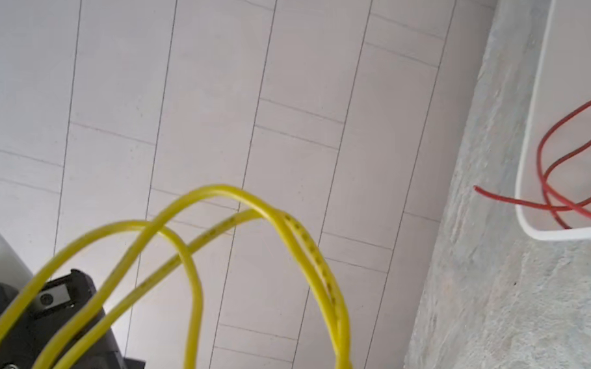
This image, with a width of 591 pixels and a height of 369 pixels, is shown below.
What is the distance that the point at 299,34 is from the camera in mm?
698

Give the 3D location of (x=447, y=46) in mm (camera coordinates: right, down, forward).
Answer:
(235, -191, 692)

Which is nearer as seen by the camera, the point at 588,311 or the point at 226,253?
the point at 588,311

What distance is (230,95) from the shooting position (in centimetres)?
70.2

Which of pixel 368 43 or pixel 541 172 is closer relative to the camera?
pixel 541 172

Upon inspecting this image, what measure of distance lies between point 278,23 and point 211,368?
0.505m

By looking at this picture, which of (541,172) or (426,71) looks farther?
(426,71)

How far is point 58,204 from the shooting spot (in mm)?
708

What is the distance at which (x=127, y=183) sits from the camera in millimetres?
706

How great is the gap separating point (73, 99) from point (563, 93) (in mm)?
636

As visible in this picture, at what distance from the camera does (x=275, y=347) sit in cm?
70.2

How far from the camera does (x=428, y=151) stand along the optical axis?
0.695 metres

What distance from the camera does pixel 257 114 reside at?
27.62 inches

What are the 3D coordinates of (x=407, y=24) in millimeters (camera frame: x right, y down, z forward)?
(172, -216, 694)

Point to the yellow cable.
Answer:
(337, 312)

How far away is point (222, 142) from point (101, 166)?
174mm

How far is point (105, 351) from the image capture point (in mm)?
228

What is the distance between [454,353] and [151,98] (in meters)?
0.536
